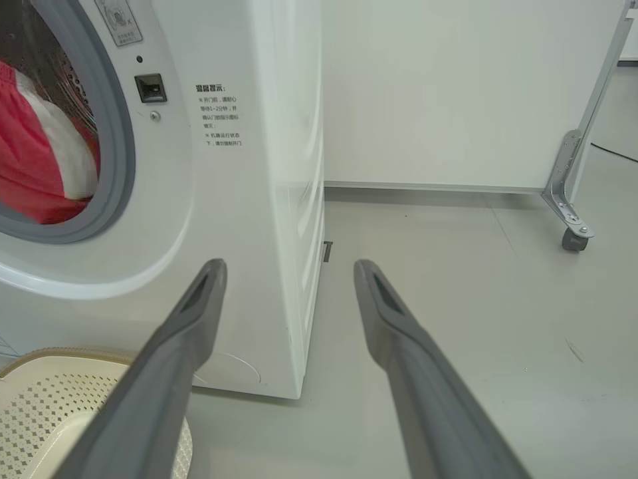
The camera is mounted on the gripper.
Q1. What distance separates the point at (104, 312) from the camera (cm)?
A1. Around 37.9 cm.

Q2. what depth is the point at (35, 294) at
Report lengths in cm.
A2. Around 36.9 cm.

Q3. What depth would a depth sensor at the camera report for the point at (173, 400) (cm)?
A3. Around 6.3 cm.

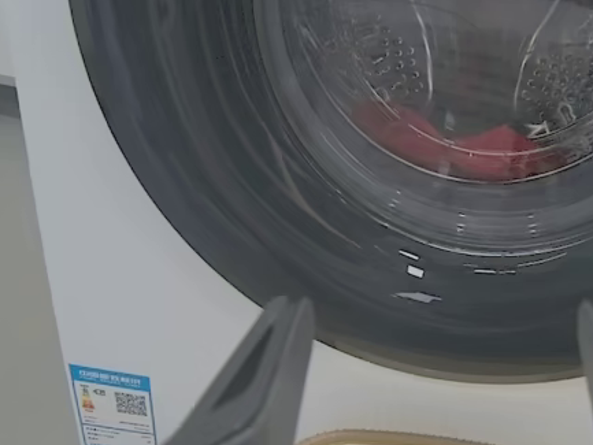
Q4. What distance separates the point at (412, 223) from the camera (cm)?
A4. Around 43.8 cm.

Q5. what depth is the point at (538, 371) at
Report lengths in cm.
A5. Around 41.7 cm.

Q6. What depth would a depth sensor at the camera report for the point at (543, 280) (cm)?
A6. Around 39.9 cm.

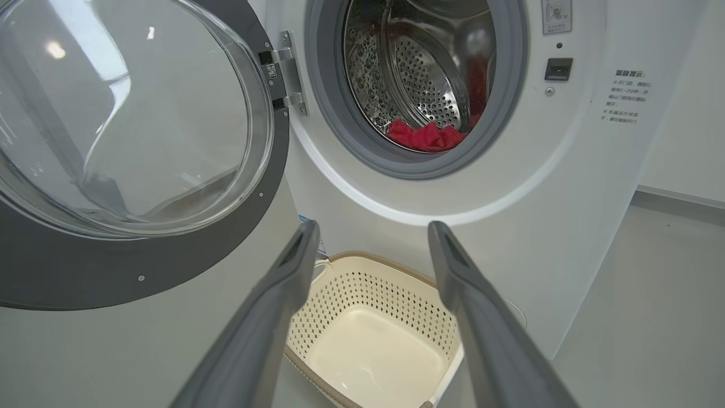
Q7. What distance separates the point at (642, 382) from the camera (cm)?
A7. Around 41.5 cm.

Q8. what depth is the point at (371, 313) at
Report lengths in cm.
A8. Around 56.7 cm.

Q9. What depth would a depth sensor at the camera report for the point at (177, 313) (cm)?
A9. Around 64.1 cm.

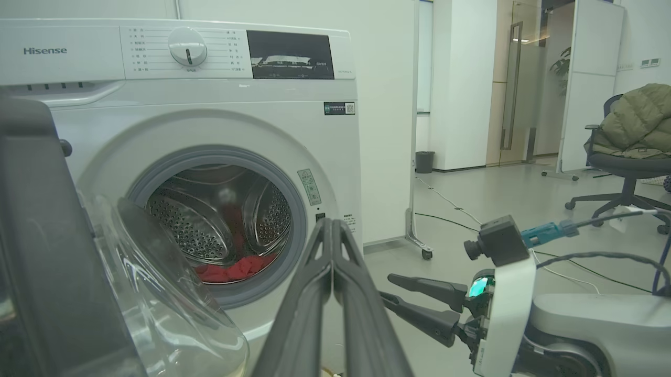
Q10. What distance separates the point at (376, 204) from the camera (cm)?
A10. Around 119.7 cm.

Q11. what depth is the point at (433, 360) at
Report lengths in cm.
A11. Around 78.5 cm.

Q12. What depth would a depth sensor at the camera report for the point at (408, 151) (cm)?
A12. Around 119.6 cm.

